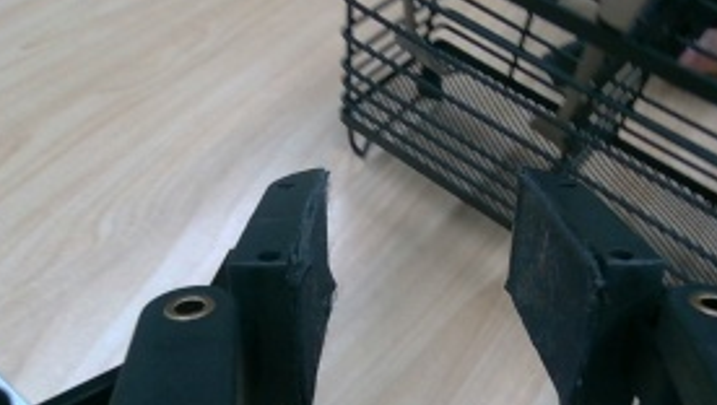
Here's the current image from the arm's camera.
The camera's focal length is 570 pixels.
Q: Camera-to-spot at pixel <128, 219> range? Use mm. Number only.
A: 266
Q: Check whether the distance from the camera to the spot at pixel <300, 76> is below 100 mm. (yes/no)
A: No
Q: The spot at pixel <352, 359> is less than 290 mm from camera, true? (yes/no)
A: Yes
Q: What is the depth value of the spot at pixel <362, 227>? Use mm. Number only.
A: 268
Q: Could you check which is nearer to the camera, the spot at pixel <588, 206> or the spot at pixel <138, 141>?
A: spot at pixel <588, 206>
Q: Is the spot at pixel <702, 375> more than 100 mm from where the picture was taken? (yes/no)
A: No
